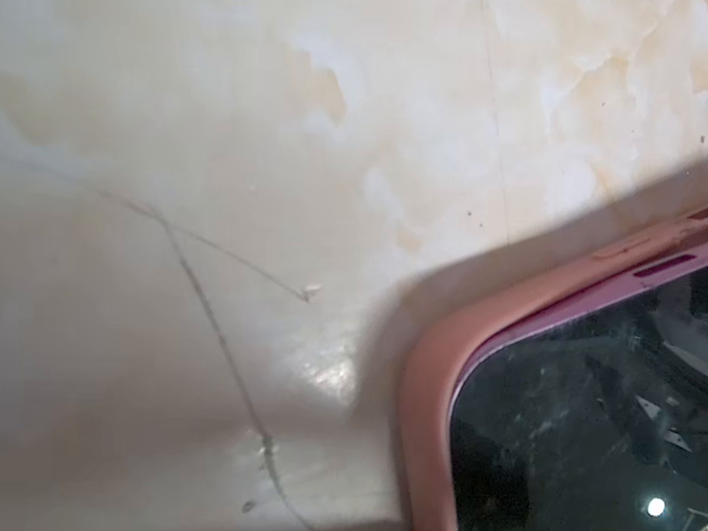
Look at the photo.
Estimate the distance from the camera to pixel x=173, y=41.
=> 6.9 cm
How far away from the viewer does pixel x=403, y=151 sit?
=> 8.5 cm
Quick check: how far is pixel x=324, y=173 from pixel x=301, y=435?
=> 3.6 cm
Depth estimate for pixel x=301, y=435, please.
=> 8.4 cm
